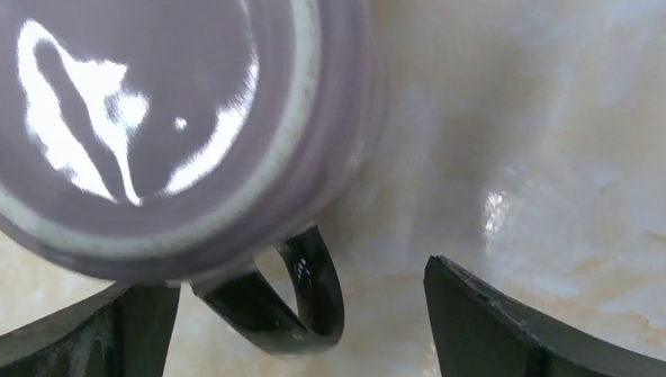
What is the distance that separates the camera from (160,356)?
126 millimetres

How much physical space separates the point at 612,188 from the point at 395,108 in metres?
0.072

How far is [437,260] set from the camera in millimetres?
141

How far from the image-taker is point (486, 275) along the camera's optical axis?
161 mm

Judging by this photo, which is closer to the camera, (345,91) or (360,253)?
(345,91)

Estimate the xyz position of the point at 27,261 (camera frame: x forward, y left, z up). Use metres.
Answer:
(0.179, 0.116, -0.028)

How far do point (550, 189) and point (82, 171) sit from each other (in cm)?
13.4

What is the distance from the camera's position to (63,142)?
82mm

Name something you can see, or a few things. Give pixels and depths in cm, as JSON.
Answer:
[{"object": "mug", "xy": [131, 86], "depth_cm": 8.0}]

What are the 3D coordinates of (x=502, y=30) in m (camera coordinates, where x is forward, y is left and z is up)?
(0.152, -0.052, 0.048)

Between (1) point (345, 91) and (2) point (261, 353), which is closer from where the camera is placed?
(1) point (345, 91)

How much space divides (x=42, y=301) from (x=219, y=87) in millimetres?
151

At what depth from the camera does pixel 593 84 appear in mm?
151

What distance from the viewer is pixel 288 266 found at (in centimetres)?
15.6

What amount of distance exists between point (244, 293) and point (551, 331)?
0.059 metres

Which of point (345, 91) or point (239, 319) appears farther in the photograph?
point (239, 319)

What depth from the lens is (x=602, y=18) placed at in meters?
0.149

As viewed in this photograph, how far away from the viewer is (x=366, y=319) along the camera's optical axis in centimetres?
16.7
